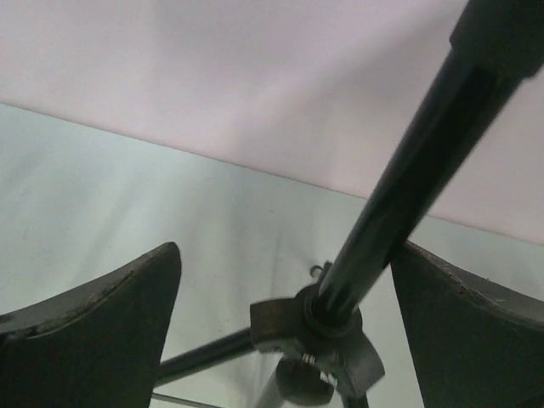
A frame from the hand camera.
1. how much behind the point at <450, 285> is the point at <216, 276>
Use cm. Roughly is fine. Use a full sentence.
The point at <216, 276> sits deeper in the scene than the point at <450, 285>, by 38 cm.
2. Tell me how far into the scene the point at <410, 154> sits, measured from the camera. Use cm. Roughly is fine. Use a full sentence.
The point at <410, 154> lies at roughly 11 cm from the camera.
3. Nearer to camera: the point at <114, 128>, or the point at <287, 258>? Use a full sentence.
Of the point at <114, 128> and the point at <287, 258>, the one in front from the camera's view is the point at <287, 258>.
